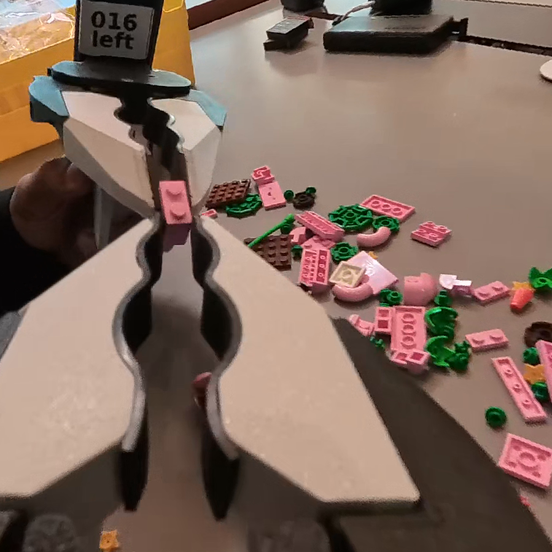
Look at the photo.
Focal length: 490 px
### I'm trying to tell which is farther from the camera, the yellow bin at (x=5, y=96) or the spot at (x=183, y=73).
The spot at (x=183, y=73) sits farther back.

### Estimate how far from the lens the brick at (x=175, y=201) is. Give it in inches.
Close to 5.8 in.

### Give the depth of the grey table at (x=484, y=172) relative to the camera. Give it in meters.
Depth: 0.373 m.

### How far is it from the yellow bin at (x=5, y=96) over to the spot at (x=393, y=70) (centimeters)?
41.4 cm or so.

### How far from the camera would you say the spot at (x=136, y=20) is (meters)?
0.249 m, roughly.

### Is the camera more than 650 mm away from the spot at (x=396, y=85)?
No

